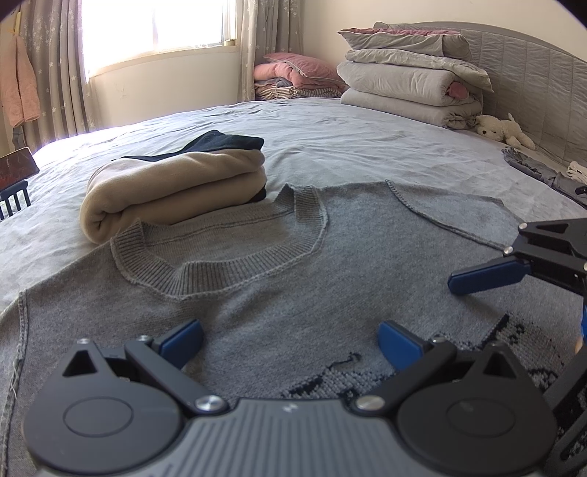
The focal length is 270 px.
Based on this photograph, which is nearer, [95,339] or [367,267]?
[95,339]

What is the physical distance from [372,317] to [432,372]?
0.245ft

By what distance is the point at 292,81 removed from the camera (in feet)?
5.557

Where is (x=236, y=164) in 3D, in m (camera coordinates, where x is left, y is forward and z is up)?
(0.049, 0.245, 0.088)

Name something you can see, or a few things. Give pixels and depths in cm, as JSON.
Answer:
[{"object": "bed", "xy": [347, 146], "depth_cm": 46.3}, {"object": "grey sweater", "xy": [279, 279], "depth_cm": 17.5}, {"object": "folded beige garment", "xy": [177, 183], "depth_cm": 22.5}]

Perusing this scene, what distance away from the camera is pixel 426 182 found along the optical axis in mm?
338

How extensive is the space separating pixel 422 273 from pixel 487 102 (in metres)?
1.487

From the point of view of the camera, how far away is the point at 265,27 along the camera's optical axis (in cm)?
174.9

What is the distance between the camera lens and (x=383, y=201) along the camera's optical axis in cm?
26.2

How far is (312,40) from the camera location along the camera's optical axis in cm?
198.2

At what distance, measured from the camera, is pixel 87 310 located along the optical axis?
5.66 inches

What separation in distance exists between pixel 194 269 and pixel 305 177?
19.9cm

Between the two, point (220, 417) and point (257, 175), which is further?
point (257, 175)

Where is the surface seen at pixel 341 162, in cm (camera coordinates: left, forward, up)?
(-7.6, 37.6, 13.9)

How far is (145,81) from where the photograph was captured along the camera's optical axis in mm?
1633

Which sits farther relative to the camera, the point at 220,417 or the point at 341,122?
the point at 341,122

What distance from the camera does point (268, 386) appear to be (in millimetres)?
114

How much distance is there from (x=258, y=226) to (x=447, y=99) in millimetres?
1052
